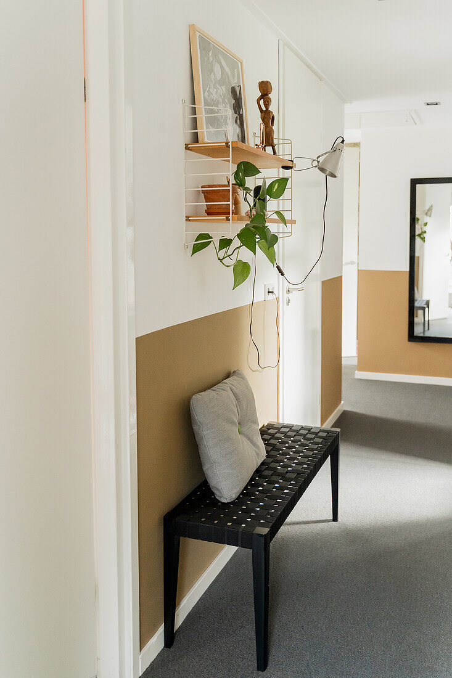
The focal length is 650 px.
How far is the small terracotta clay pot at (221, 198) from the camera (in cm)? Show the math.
Edges: (204, 201), (240, 201)
Actual size ≈ 12.9 cm
Size in pixels = 240 - 204 = 36 px
Depth = focal length * actual size / size in pixels = 650 * 12.9 / 36 = 232.9 cm
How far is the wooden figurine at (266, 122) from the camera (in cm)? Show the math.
Edges: (266, 80), (273, 154)
Actual size ≈ 30.6 cm
Size in pixels = sqrt((273 - 266)^2 + (154 - 80)^2) = 74 px
Depth = focal length * actual size / size in pixels = 650 * 30.6 / 74 = 268.8 cm
